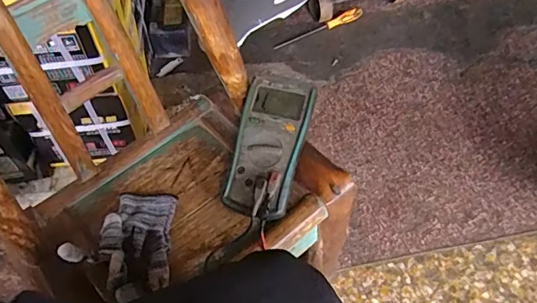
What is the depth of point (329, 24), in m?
1.208
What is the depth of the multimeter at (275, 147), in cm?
60.3
